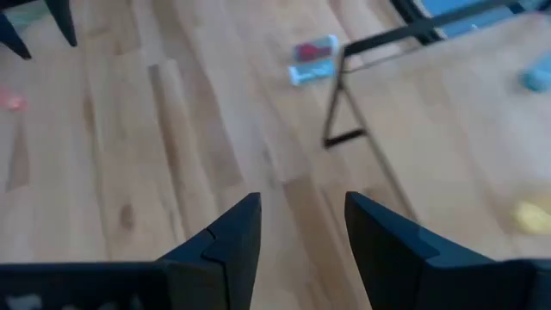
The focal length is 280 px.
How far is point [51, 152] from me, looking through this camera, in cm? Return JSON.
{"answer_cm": 38.2}

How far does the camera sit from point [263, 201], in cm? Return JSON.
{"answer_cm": 35.1}

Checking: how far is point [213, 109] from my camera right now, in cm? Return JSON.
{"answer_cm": 39.9}

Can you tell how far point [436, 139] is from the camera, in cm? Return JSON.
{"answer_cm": 21.3}

